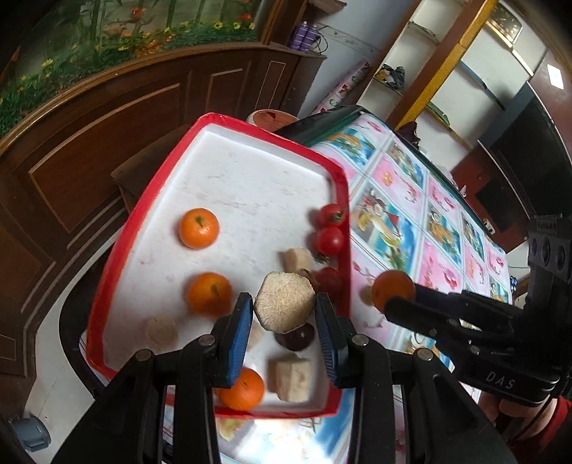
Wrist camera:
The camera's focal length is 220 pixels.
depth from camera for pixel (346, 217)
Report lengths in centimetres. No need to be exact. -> Maybe 24 centimetres.
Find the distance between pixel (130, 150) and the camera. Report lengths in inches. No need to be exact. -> About 26 inches from the camera.
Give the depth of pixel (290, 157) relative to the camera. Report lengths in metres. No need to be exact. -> Pixel (290, 157) sits about 0.28 metres away.
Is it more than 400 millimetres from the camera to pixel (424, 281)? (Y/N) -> N
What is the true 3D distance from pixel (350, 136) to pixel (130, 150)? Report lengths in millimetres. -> Roughly 805 millimetres in a straight line.
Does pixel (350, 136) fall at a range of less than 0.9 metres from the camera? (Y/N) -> Y
